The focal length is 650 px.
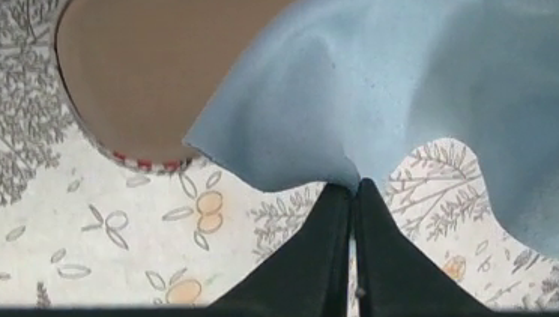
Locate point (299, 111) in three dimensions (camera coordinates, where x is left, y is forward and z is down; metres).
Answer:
(-0.004, 0.132, -0.010)

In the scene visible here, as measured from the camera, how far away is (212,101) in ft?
0.41

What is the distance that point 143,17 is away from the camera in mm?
183

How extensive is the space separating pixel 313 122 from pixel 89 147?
0.321 ft

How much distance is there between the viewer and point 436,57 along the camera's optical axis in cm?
14.6

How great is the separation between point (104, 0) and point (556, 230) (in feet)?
0.43

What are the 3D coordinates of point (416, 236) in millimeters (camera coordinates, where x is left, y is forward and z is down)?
(-62, 289, 35)

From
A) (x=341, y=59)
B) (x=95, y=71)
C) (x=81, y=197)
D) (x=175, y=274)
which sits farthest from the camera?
(x=175, y=274)

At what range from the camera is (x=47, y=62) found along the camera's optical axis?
190 millimetres

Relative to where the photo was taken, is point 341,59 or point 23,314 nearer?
point 23,314

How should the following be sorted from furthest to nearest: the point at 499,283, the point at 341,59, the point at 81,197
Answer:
the point at 499,283, the point at 81,197, the point at 341,59

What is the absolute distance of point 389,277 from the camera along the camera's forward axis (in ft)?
0.29

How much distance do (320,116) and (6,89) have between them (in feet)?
0.33

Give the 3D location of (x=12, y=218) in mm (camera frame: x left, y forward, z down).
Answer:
(79, 206, 17)

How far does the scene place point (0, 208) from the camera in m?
0.20

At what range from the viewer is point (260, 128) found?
0.13 meters

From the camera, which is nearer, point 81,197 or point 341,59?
point 341,59

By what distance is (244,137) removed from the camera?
0.419 ft

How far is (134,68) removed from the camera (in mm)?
177

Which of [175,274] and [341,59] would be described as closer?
[341,59]

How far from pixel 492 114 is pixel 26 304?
165 millimetres

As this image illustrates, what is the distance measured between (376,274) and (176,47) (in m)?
0.11
